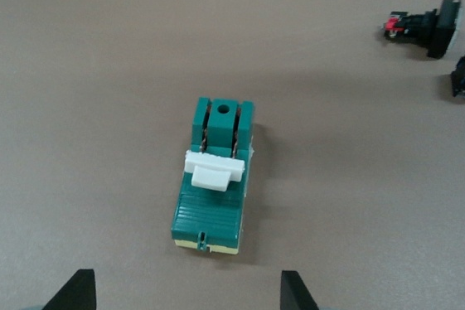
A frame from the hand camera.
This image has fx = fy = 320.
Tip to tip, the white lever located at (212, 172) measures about 3.7 centimeters.
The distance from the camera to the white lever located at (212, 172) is 20.4 centimeters.
